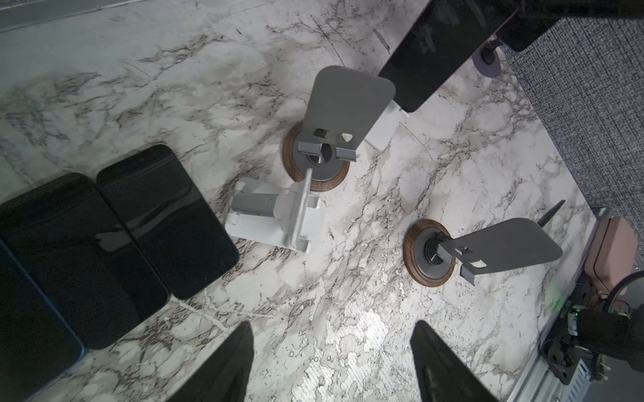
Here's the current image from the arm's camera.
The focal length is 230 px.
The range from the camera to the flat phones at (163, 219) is 23.2 centimeters.
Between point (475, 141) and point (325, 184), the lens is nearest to point (325, 184).
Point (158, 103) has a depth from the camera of 25.5 centimeters.
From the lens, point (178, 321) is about 22.9 centimeters away.
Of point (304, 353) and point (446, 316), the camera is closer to point (304, 353).
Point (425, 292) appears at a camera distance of 33.1 centimeters.
